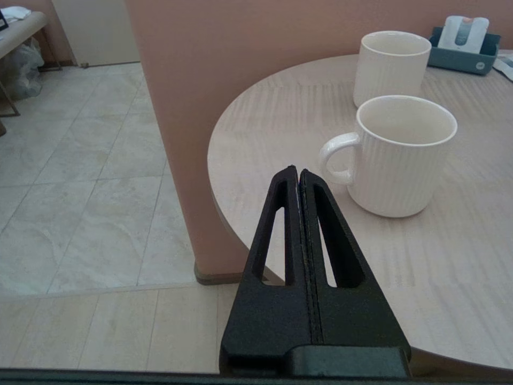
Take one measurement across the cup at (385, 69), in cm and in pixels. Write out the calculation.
True size ~ 8.8 cm
Edges: (356, 66), (424, 74)
Size in pixels = sqrt((424 - 356)**2 + (74 - 66)**2) = 68 px
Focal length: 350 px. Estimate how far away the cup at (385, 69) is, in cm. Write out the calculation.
Distance from the camera = focal length * true size / size in pixels = 350 * 8.8 / 68 = 45.3 cm
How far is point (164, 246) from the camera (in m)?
1.18
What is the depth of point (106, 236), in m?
1.20
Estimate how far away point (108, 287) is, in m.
1.07
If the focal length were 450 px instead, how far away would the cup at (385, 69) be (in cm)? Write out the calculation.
Distance from the camera = focal length * true size / size in pixels = 450 * 8.8 / 68 = 58.2 cm
